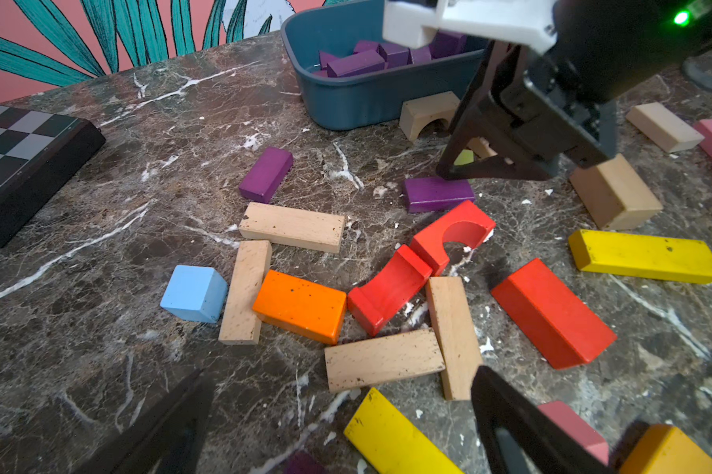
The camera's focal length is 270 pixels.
- the orange block at (x=298, y=305) approach depth from the fingertips: 7.5 cm.
- end effector lateral offset to the orange block at (x=298, y=305): Left by 2.8 cm.
- the light blue cube at (x=197, y=287) offset from the fingertips along pointing direction: 8.7 cm.
- fingers to the tan block at (x=620, y=201) forward along the tool axis: 13.9 cm.
- hand lateral shift for the long yellow bar at (x=606, y=252): Right by 20.7 cm.
- the tan block at (x=620, y=201) in-plane gripper correction: Right by 22.6 cm, up by 1.0 cm.
- lateral correction for the light blue cube at (x=197, y=287): Left by 9.9 cm.
